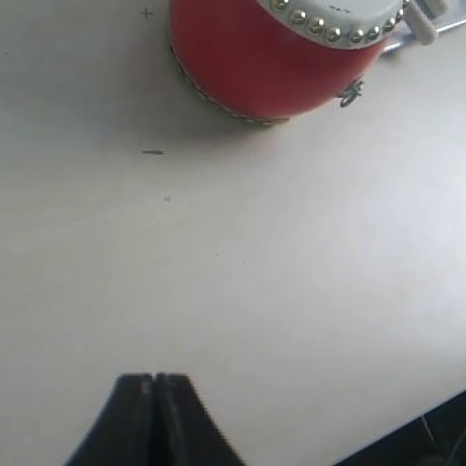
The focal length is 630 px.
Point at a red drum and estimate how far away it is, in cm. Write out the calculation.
Position in the image: (272, 43)
Endpoints: (173, 46), (382, 46)
Size in the image = 382 - 173 = 209 px
Real size ≈ 12.6 cm
Distance from the camera = focal length × real size / size in the image = 630 × 12.6 / 209 = 38.0 cm
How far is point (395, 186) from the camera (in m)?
0.459
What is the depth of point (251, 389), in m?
0.370
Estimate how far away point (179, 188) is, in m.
0.396
